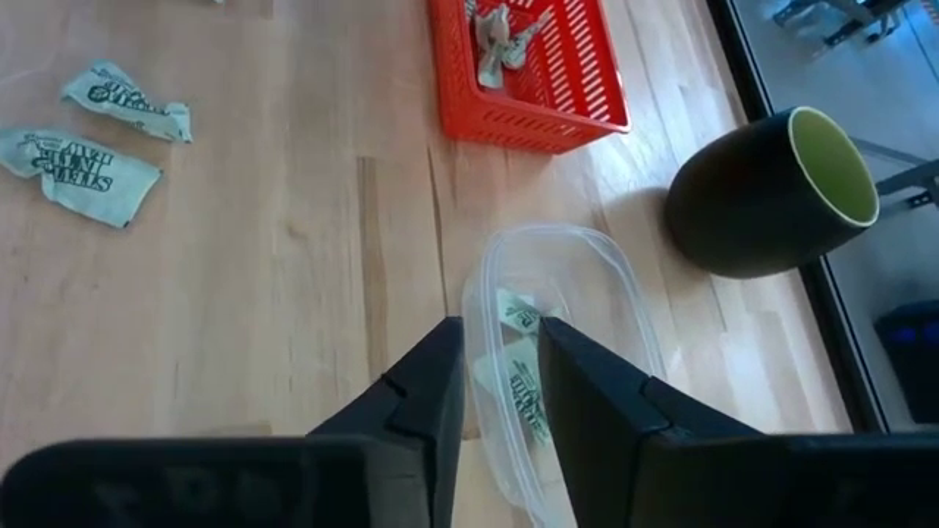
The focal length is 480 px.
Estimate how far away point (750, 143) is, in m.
0.299
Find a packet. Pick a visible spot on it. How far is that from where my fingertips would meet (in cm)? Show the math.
Where the fingertips would meet: at (513, 344), depth ≈ 10.9 cm
Packet: at (99, 181), depth ≈ 19.6 cm
Ahead = object depth - fingertip depth = 19.6 - 10.9 = 8.7 cm
Right of the fingertips ≈ -16.2 cm
Down from the fingertips ≈ -5.2 cm
Straight-line distance = sqrt(ahead^2 + right^2 + down^2) = sqrt(8.7^2 + (-16.2)^2 + (-5.2)^2) = 19.1 cm
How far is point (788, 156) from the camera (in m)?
0.277
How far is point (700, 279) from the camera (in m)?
0.364
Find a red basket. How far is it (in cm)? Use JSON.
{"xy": [525, 126], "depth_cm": 28.2}
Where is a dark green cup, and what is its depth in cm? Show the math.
Pixel: (771, 200)
Edges: (737, 129), (798, 266)
Size in pixels = sqrt((798 - 737)^2 + (266 - 129)^2) = 150 px
Actual size ≈ 9.6 cm
Depth = focal length * actual size / size in pixels = 480 * 9.6 / 150 = 30.7 cm
